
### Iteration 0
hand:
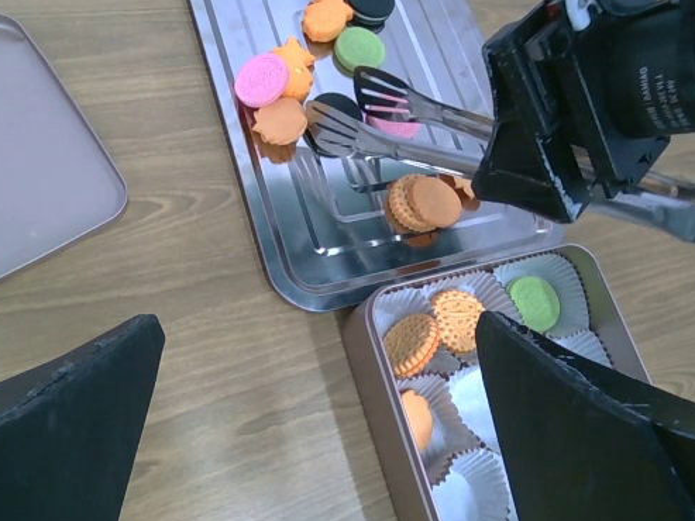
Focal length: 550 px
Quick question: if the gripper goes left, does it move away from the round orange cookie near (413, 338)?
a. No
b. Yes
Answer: b. Yes
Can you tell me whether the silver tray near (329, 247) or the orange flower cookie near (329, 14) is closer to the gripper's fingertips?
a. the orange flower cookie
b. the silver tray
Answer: b. the silver tray
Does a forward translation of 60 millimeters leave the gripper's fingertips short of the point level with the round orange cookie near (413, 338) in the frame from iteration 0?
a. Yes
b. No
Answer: a. Yes
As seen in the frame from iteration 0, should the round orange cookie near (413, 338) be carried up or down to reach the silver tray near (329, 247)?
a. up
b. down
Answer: a. up

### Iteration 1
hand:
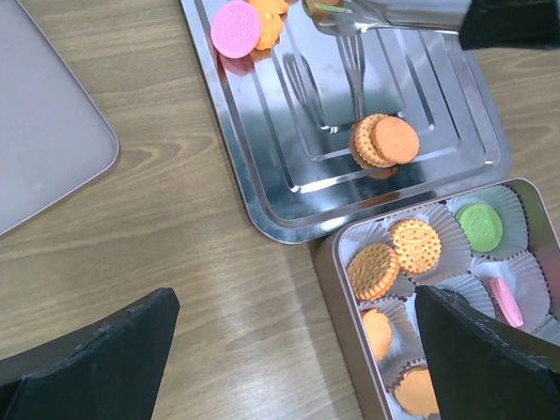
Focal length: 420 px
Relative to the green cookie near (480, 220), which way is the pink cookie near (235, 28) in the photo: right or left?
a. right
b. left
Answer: b. left
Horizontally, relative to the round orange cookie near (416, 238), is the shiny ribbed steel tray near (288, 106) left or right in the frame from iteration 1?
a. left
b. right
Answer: a. left
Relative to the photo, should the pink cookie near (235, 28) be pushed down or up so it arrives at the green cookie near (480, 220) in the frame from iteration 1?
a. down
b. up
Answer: a. down
